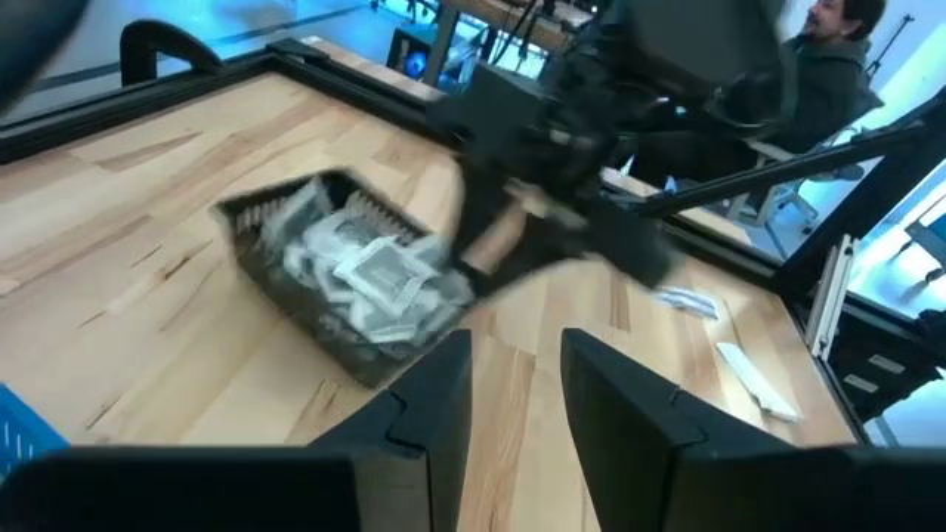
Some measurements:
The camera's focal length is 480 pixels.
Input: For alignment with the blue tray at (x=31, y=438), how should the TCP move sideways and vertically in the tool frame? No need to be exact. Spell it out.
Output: Left: one hundred seventy-seven millimetres, down: sixty-five millimetres.
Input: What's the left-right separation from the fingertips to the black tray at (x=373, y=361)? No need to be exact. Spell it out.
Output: Left: seventy-four millimetres.
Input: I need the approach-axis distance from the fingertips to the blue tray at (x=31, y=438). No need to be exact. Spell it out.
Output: Forty-nine millimetres.
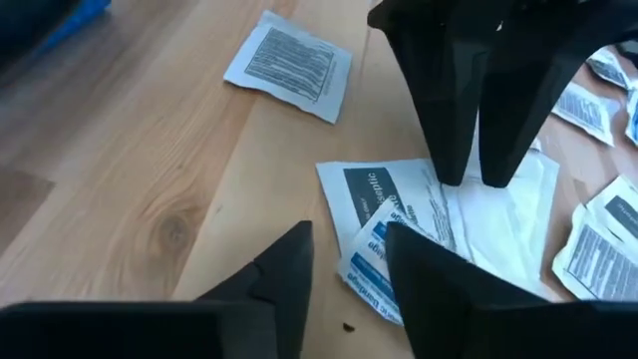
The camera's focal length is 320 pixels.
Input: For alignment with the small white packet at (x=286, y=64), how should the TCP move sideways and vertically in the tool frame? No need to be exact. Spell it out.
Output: Left: twenty-four millimetres, up: fifty-six millimetres.
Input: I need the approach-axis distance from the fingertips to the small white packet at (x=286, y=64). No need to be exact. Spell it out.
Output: Forty-one millimetres.
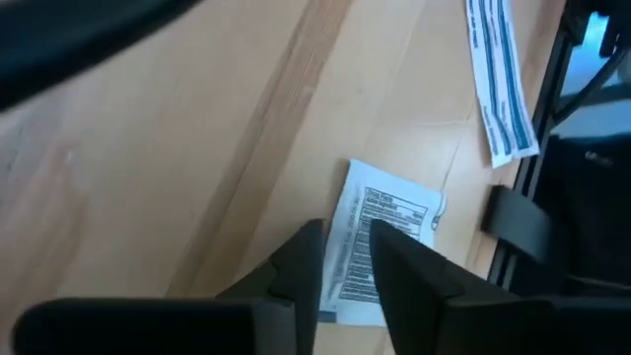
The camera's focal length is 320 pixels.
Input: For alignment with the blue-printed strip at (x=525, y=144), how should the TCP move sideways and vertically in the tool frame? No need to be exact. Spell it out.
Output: Right: seventy-three millimetres, up: twenty-six millimetres.
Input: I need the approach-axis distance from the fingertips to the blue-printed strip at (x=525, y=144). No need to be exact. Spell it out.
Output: Twenty-eight millimetres.
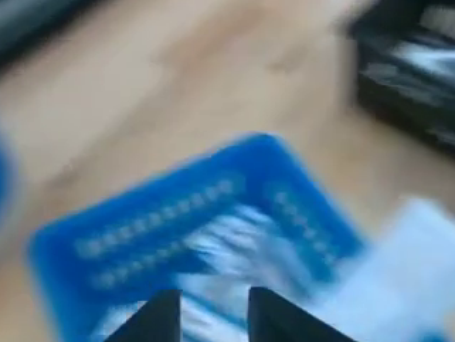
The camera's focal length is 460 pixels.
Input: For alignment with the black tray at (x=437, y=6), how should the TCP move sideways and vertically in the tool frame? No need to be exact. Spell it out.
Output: Right: one hundred fifty-six millimetres, up: ninety-one millimetres.
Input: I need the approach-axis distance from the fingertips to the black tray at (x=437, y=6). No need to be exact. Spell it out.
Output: Two hundred twenty-five millimetres.
